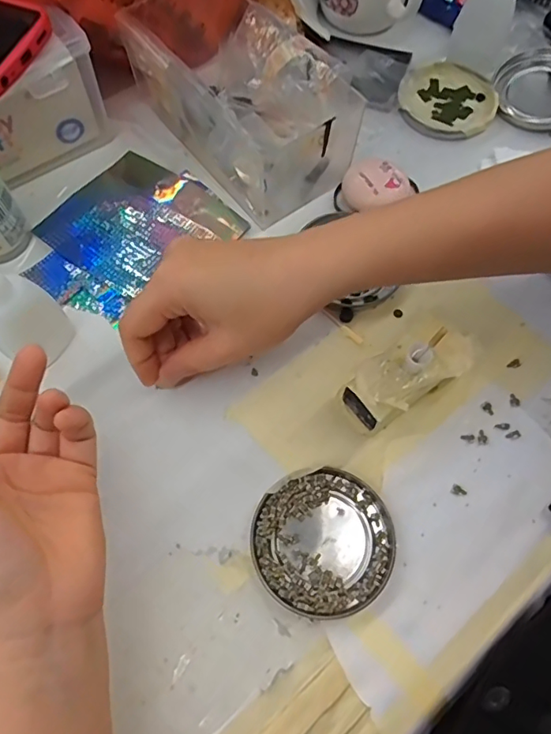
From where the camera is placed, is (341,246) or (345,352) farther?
(345,352)

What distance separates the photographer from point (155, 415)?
32.5 cm

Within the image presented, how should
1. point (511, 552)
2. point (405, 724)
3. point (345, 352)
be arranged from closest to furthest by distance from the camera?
1. point (405, 724)
2. point (511, 552)
3. point (345, 352)

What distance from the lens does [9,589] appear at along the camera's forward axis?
0.203m

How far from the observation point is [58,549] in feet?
0.743

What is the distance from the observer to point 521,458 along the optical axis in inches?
12.52

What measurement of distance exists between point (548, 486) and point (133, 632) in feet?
0.833

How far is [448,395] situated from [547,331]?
0.310 feet

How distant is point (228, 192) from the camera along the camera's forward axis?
39.6cm

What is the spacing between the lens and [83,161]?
1.332 feet

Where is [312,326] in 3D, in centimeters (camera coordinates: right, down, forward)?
(2.5, -2.8, 35.2)

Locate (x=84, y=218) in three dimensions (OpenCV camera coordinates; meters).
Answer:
(-0.142, -0.111, 0.383)

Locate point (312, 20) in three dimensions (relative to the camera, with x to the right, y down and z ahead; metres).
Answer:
(0.031, -0.296, 0.439)

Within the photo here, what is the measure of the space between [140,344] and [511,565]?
0.247m

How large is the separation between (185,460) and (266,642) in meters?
0.110

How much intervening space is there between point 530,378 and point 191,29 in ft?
1.247

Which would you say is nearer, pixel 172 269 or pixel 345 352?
pixel 172 269

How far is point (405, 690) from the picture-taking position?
266 mm

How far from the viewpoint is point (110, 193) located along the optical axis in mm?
393

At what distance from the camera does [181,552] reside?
0.294 m

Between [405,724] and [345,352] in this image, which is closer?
[405,724]

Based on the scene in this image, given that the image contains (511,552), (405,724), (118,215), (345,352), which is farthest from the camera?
(118,215)

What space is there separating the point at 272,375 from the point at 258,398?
0.062ft
